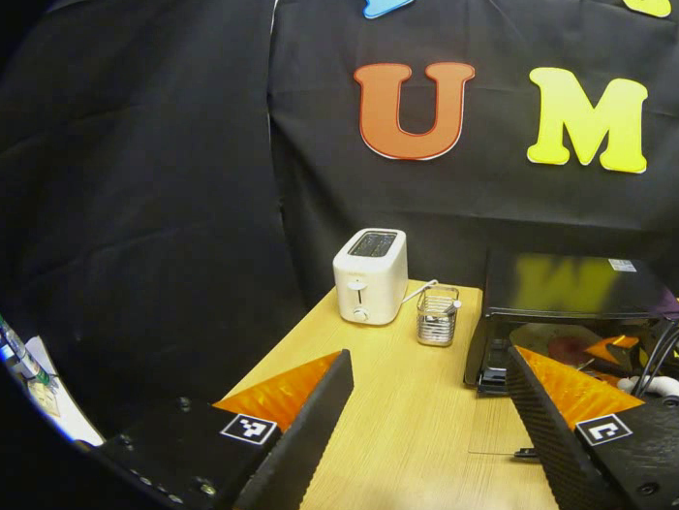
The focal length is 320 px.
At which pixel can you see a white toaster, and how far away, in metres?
(370, 288), 0.554 metres

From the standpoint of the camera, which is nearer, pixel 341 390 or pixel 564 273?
pixel 341 390

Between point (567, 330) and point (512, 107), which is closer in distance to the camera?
point (567, 330)

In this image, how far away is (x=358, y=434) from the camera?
37.4 cm

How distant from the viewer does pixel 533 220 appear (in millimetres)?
619

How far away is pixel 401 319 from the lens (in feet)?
1.996

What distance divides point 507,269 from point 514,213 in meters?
0.300

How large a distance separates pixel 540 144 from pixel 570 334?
0.515 meters

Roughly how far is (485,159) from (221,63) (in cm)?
69.0

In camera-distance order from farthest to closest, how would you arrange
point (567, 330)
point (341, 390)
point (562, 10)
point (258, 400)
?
1. point (562, 10)
2. point (567, 330)
3. point (341, 390)
4. point (258, 400)

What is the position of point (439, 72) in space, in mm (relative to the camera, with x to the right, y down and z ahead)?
(204, -492, 587)

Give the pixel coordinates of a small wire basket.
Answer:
(438, 315)

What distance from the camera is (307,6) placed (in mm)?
584

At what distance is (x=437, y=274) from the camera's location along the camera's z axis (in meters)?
0.789

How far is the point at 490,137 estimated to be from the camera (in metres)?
0.598

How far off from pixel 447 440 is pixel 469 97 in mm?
769

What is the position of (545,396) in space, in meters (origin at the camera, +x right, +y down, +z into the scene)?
(0.068, 0.062, 0.083)

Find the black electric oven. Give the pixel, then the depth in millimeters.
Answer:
(570, 286), 339 millimeters

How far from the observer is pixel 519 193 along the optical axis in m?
0.613

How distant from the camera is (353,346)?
0.551 metres
